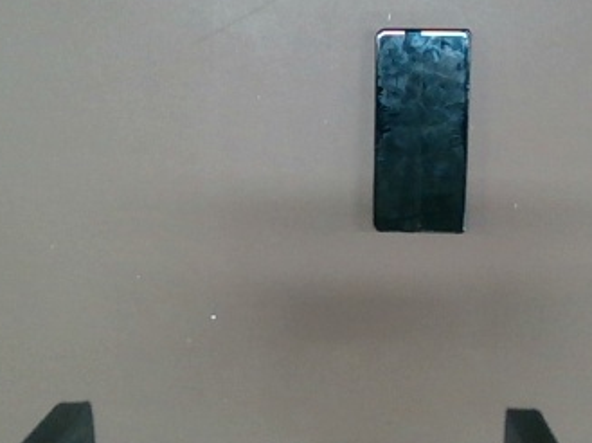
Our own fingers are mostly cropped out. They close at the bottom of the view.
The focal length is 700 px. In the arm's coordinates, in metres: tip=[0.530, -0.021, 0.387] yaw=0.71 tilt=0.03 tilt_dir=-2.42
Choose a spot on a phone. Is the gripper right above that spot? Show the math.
Phone: pixel (421, 63)
Spot straight below the gripper: (349, 188)
Error right in the picture ≈ 0.057 m
Error up in the picture ≈ 0.096 m
Picture right, in the arm's axes = (cos(yaw), sin(yaw)) = (cos(0.71), sin(0.71)) = (0.758, 0.652)
Picture up, in the arm's axes = (-sin(yaw), cos(yaw)) = (-0.652, 0.758)
Move = error right × picture right + error up × picture up = 0.057 × (0.758, 0.652) + 0.096 × (-0.652, 0.758) = (-0.019, 0.110) m
Target = tip + move = (0.530, -0.021) + (-0.019, 0.110) = (0.511, 0.089) m
Length of the move = √((-0.019)² + 0.110²) = 0.112 m
Lined up (within 0.02 m)? 0.112 ≥ 0.02, so no
